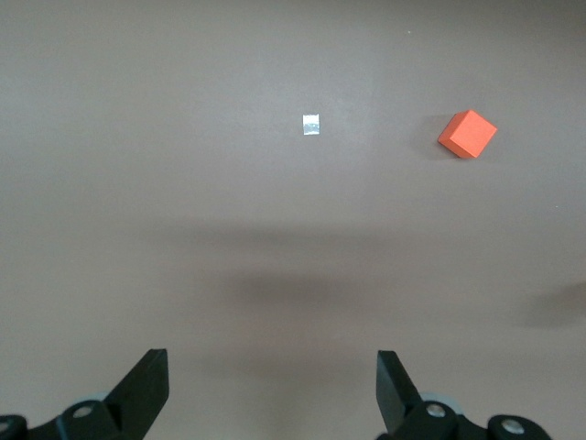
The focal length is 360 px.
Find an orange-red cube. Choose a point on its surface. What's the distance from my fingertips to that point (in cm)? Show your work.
Where the fingertips would meet: pixel (273, 358), depth ≈ 16.4 cm
Orange-red cube: pixel (468, 133), depth ≈ 49.8 cm
Ahead = object depth - fingertip depth = 49.8 - 16.4 = 33.4 cm
Right of the fingertips ≈ 25.4 cm
Down from the fingertips ≈ -19.0 cm
Distance = √(ahead² + right² + down²) = √(33.4² + 25.4² + (-19.0)²) = 46.1 cm
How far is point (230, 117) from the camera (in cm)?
54.1
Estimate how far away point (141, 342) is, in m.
0.608
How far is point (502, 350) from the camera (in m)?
0.605
